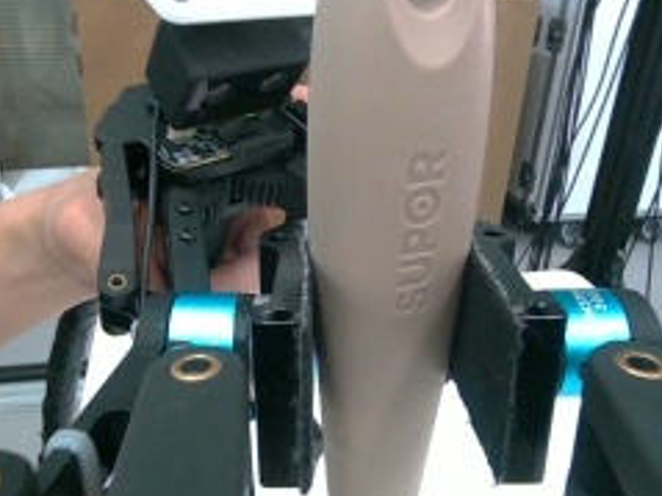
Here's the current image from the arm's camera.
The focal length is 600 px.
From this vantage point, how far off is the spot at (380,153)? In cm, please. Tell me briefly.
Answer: The spot at (380,153) is at a depth of 7.7 cm.
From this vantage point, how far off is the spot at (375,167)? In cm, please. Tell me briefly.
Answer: The spot at (375,167) is at a depth of 7.8 cm.
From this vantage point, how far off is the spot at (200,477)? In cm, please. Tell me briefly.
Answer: The spot at (200,477) is at a depth of 5.3 cm.
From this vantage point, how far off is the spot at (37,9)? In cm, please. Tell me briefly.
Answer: The spot at (37,9) is at a depth of 253.4 cm.
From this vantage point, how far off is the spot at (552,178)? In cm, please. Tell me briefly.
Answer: The spot at (552,178) is at a depth of 137.4 cm.
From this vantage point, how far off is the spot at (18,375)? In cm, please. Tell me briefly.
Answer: The spot at (18,375) is at a depth of 148.1 cm.
